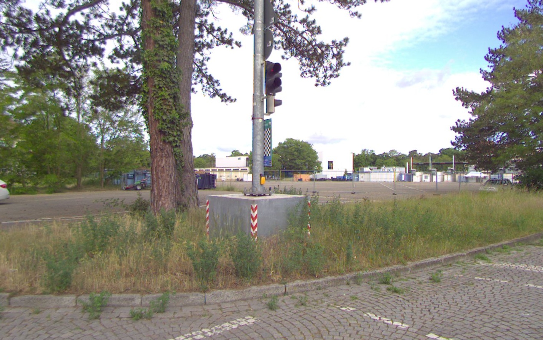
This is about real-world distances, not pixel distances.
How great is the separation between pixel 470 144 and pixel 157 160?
36.1 m

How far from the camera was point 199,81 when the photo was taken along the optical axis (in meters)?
15.9

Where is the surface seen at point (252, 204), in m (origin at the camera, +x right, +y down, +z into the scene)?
(-0.32, 0.54, 6.18)

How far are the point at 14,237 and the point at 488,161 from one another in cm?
3942

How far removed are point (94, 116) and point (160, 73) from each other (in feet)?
79.3

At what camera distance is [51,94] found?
26.2 metres

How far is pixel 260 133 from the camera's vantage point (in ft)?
23.4

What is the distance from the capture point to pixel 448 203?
14210 mm

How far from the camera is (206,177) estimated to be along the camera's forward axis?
38669 millimetres

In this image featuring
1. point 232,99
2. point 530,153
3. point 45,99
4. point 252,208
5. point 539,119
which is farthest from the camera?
point 530,153

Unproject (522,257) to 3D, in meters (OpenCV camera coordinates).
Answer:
(4.80, 1.60, 7.43)

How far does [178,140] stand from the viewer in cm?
1037

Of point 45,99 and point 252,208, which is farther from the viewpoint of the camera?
point 45,99

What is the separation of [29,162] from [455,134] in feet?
130

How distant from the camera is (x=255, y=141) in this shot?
7102 millimetres

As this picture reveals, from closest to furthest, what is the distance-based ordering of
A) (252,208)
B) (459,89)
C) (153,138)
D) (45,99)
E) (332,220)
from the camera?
(252,208)
(332,220)
(153,138)
(45,99)
(459,89)

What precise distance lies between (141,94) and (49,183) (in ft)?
76.0

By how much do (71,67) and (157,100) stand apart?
7.20m

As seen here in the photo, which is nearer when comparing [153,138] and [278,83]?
[278,83]

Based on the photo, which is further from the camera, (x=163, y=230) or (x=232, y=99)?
(x=232, y=99)

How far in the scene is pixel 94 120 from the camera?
3022cm

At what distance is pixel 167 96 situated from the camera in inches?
353

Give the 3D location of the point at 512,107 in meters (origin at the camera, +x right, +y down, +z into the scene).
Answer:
(19.84, -4.98, 31.88)
